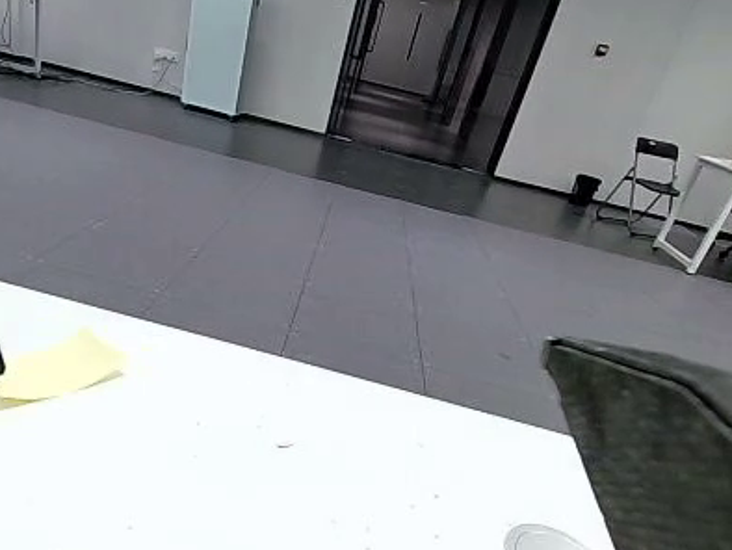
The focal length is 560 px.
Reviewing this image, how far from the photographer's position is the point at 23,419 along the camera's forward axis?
0.984ft

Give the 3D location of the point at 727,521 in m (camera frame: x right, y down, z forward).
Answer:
(0.038, 0.026, 0.062)

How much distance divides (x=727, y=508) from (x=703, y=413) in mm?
10

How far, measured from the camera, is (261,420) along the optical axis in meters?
0.360

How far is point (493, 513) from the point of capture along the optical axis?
1.111 ft

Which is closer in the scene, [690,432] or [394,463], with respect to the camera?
[690,432]

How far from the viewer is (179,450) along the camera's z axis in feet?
1.025

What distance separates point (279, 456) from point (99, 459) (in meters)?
0.104

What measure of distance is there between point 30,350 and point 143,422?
10.6 centimetres

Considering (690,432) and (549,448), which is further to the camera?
(549,448)

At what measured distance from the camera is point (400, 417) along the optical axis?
41.2 cm

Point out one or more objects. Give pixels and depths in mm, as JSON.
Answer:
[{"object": "yellow note", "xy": [62, 366], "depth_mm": 353}]

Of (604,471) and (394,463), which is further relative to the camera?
(394,463)

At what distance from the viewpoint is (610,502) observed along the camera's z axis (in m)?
0.082

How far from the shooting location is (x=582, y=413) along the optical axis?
0.288ft

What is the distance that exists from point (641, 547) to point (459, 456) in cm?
32.6

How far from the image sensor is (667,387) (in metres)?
0.072

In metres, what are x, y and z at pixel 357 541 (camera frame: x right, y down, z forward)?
(-0.004, 0.143, 0.288)
